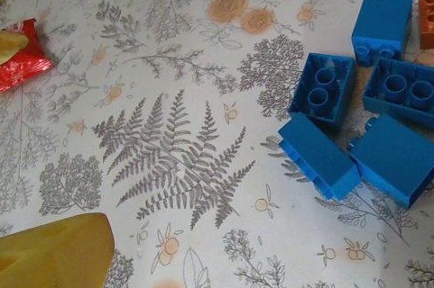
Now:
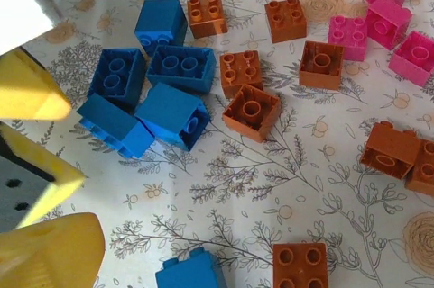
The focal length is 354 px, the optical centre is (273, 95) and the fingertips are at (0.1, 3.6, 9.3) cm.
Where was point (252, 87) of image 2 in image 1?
out of view
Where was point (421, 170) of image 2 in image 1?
out of view
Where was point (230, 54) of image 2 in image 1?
out of view
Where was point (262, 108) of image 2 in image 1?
out of view
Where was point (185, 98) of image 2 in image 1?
[420, 144]
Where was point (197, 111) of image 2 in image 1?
out of view
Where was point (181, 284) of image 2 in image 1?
out of view
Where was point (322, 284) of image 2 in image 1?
out of view
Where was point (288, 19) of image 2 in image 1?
out of view
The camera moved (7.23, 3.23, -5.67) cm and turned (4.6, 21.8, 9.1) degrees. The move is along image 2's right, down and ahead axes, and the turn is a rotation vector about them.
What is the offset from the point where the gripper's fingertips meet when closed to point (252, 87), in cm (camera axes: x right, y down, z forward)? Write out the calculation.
Match in image 1: out of view, so can't triangulate
Depth by eye: about 26.5 cm
Right of the camera = (x - centre x) * depth / focal length = (252 - 273) * 26.5 / 354 = -1.6 cm
Down from the camera = (y - centre y) * depth / focal length = (87 - 95) * 26.5 / 354 = -0.6 cm
Offset = (right, down, depth) - fingertips = (-1.6, -0.6, 26.5) - (0.1, 3.6, 9.3) = (-1.7, -4.2, 17.2) cm
Would closing now pinch that exact spot? no
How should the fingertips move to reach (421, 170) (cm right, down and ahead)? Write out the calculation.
Match in image 1: out of view, so can't triangulate
Depth by eye: about 22.3 cm
Right of the camera = (x - centre x) * depth / focal length = (421 - 273) * 22.3 / 354 = 9.3 cm
Down from the camera = (y - centre y) * depth / focal length = (170 - 95) * 22.3 / 354 = 4.7 cm
Offset = (right, down, depth) - fingertips = (9.3, 4.7, 22.3) - (0.1, 3.6, 9.3) = (9.2, 1.1, 13.0) cm
Would closing now pinch that exact spot? no
